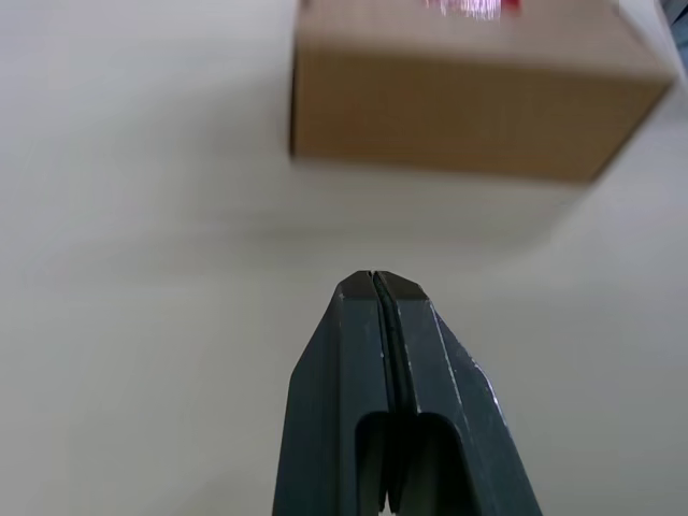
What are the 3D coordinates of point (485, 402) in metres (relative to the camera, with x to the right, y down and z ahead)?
(0.020, 0.020, 0.059)

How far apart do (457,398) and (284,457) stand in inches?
0.98

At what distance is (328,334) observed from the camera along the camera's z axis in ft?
0.229

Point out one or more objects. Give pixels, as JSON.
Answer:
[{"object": "box", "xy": [472, 118]}]

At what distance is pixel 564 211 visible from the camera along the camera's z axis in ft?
0.693

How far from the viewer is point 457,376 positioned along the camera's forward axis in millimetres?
61

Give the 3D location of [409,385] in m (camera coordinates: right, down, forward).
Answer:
(0.009, 0.018, 0.059)

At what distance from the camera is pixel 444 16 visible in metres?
0.184

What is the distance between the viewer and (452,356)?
2.52 inches

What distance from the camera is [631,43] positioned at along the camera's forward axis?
18.6 centimetres

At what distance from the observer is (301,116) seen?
19.1cm

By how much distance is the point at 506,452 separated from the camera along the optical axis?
0.055m
